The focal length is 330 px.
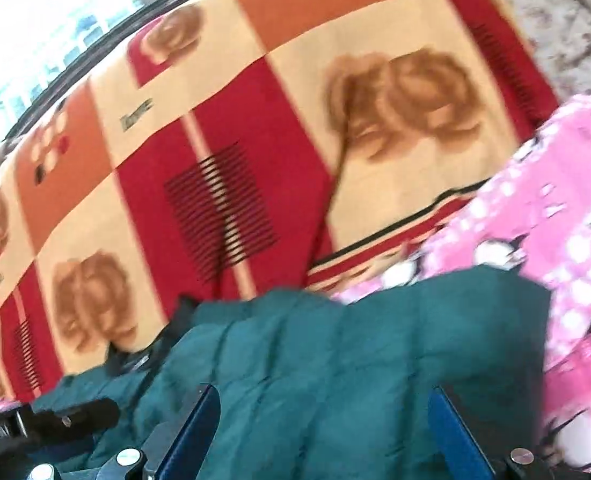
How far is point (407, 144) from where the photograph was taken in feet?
1.14

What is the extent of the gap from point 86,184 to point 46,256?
158 millimetres

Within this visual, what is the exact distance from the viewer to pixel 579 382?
5.79 inches

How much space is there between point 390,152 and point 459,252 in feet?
0.47

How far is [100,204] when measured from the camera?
42.4cm

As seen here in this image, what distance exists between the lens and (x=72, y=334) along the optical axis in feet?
1.41

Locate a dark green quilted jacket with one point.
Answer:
(316, 378)

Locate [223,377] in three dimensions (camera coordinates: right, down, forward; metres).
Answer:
(-0.051, 0.092, 0.210)

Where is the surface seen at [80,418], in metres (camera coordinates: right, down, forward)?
(-0.121, 0.089, 0.133)

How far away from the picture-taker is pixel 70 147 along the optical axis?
0.44 meters

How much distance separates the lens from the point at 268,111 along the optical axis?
377mm

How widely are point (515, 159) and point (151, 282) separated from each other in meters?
0.43

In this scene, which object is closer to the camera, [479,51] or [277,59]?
[479,51]

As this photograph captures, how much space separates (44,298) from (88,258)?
0.521 ft

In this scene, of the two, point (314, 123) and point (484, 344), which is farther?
point (314, 123)

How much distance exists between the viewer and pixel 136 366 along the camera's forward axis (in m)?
0.34

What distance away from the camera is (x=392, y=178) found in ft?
1.13

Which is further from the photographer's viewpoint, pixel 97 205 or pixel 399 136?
pixel 97 205
